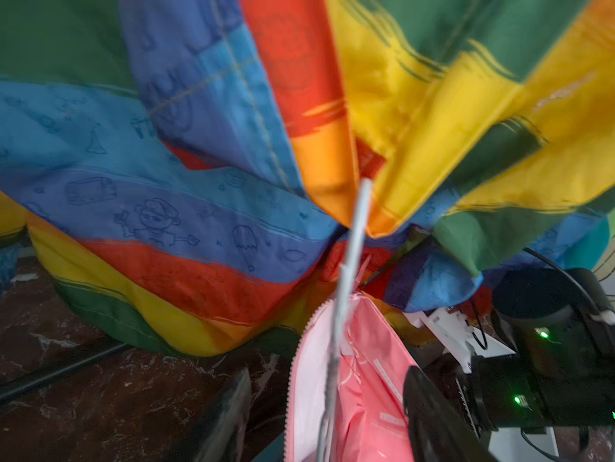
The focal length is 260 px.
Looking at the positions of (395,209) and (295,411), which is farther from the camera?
(295,411)

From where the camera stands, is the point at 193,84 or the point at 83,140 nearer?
the point at 193,84

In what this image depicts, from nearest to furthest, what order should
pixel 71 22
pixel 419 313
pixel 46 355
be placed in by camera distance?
1. pixel 71 22
2. pixel 419 313
3. pixel 46 355

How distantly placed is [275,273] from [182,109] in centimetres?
14.1

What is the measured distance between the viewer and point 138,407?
1.088ft

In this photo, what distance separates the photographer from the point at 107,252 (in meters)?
0.219

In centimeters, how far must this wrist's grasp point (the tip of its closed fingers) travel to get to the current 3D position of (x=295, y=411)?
7.0

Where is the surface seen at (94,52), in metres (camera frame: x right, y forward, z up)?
(-0.112, 0.146, 0.088)

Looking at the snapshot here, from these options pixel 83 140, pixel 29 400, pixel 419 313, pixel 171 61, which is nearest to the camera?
pixel 171 61

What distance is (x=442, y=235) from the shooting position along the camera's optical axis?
0.168m

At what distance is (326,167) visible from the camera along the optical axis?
0.311 ft

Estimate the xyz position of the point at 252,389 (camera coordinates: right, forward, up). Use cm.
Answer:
(-1.7, 8.3, -4.7)

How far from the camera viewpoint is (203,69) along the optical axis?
0.083 meters

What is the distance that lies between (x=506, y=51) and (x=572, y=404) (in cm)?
25.7

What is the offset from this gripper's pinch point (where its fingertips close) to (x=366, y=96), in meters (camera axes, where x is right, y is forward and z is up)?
(0.016, 0.004, 0.099)

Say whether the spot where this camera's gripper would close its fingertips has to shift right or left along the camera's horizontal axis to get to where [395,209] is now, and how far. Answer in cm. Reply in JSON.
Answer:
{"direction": "right", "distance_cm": 2.8}

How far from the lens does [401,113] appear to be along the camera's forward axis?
98 millimetres

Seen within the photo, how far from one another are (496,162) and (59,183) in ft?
0.914

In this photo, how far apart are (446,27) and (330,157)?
2.24 inches

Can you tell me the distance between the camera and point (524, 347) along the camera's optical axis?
0.198 meters

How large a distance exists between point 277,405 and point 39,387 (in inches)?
10.44

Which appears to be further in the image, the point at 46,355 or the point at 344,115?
the point at 46,355

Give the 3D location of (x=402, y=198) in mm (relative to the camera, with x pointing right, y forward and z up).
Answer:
(39, 101, 12)

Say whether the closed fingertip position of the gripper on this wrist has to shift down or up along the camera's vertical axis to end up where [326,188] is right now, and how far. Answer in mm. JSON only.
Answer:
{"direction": "up", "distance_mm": 65}

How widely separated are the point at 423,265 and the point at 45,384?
0.416 meters

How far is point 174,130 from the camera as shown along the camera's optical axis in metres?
0.098

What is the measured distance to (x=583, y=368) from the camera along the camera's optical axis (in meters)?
0.175
